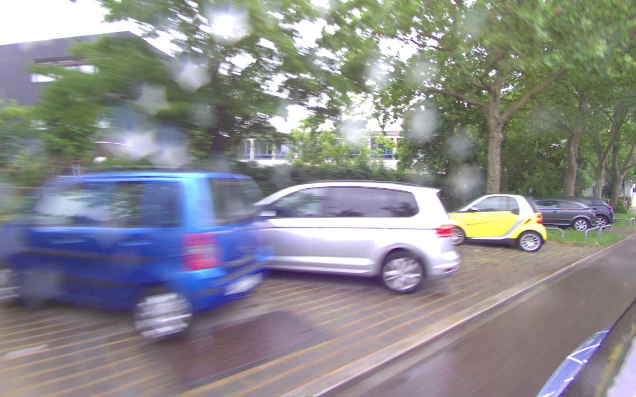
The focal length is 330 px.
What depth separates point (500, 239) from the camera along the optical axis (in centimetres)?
906

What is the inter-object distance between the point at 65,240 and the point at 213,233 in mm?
1693

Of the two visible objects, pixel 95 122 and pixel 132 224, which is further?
pixel 95 122

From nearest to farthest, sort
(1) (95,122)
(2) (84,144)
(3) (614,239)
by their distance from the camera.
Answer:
(1) (95,122) → (3) (614,239) → (2) (84,144)

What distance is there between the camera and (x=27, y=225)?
12.0 ft

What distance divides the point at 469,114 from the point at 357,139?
9.21 metres

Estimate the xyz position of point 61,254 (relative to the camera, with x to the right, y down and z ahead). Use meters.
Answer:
(-2.67, 0.61, 3.49)

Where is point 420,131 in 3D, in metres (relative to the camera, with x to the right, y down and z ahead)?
(6.11, -3.51, 18.85)

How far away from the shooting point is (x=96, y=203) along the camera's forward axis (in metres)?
3.47

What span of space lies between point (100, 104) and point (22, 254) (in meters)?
4.27

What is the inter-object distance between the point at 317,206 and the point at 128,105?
4.69m

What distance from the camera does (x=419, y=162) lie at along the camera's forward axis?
62.3 ft

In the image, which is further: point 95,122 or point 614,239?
point 614,239

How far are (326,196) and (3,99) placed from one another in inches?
683

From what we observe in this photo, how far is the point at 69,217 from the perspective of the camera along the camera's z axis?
12.5 ft

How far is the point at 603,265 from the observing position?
729 centimetres

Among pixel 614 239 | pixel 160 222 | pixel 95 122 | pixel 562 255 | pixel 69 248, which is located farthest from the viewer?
pixel 614 239

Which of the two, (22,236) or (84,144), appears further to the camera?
(84,144)

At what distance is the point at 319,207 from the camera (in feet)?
17.0

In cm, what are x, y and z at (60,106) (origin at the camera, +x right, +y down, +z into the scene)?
(-526, -177, 684)

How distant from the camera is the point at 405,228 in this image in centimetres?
487

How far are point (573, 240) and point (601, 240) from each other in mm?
970

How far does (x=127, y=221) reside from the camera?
3.58 metres
